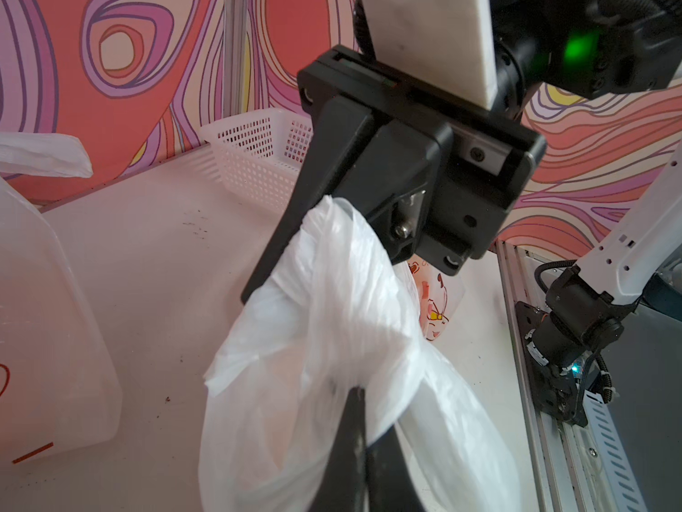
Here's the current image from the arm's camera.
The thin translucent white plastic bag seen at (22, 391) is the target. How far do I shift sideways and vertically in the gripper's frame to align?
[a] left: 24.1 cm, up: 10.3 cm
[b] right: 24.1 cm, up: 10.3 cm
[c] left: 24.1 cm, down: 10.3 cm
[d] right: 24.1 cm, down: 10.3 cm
c
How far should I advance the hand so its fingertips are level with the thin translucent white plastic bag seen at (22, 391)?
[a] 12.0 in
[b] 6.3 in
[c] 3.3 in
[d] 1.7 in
c
